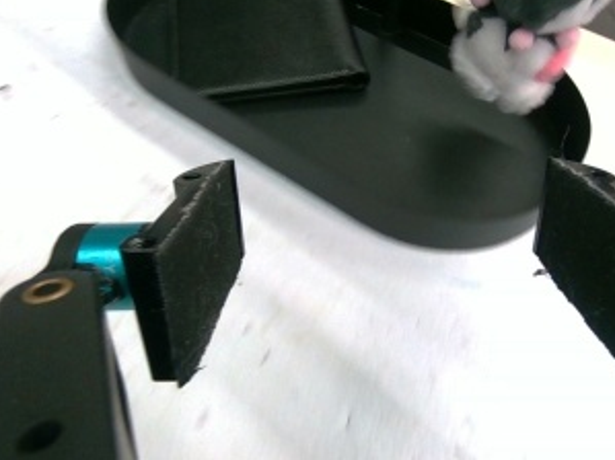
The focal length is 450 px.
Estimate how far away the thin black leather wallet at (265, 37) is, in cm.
27.2
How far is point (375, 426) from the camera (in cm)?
17.2
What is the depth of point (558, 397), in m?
0.184
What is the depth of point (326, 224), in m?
0.219
